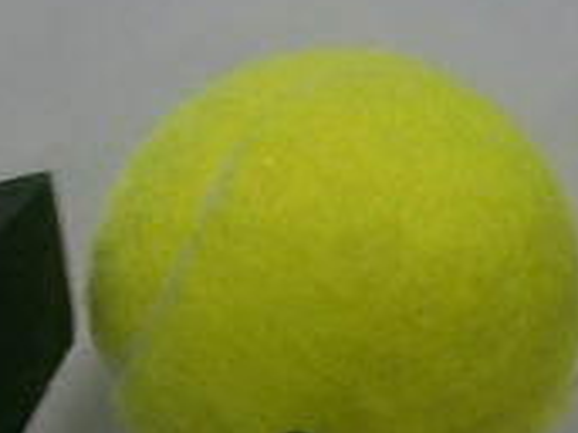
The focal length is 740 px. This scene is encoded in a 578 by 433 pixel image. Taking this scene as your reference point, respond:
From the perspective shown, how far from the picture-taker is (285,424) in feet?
0.239

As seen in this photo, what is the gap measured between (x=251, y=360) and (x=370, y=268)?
15 millimetres

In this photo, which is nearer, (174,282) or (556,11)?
(174,282)

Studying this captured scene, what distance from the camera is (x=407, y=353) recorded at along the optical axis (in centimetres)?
7.1

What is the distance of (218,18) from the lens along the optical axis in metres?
0.152

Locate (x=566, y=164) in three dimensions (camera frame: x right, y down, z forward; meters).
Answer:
(0.058, -0.011, 0.153)

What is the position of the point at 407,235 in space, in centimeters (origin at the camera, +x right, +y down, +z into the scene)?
(1.2, 0.2, 7.3)

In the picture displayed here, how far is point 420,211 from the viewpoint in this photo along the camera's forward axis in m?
0.074

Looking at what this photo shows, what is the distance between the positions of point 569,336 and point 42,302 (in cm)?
6.3

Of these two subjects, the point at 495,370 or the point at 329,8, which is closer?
the point at 495,370

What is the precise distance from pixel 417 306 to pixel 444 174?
0.015 m

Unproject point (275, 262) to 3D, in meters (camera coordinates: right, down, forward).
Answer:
(-0.001, 0.005, 0.073)

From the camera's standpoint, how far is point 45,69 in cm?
14.3

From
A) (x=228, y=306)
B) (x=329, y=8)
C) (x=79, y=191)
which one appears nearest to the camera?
(x=228, y=306)

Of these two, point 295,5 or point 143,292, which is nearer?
point 143,292

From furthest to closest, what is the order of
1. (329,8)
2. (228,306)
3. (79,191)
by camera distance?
(329,8) → (79,191) → (228,306)

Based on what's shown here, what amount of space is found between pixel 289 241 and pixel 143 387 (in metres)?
0.025

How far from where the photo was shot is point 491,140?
0.273ft

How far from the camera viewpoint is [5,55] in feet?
0.469

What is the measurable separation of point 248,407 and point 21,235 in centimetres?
3.3

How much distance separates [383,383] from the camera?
2.80 inches

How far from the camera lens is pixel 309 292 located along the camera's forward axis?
0.072 meters

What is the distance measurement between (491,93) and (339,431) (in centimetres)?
10.3
